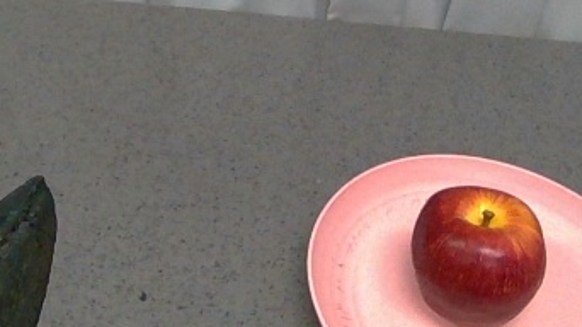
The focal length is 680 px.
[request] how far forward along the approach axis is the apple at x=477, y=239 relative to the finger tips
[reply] Approximately 207 millimeters
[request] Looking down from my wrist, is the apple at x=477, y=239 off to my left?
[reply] No
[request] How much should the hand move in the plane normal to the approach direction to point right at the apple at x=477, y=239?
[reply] 108 millimeters right; 203 millimeters down
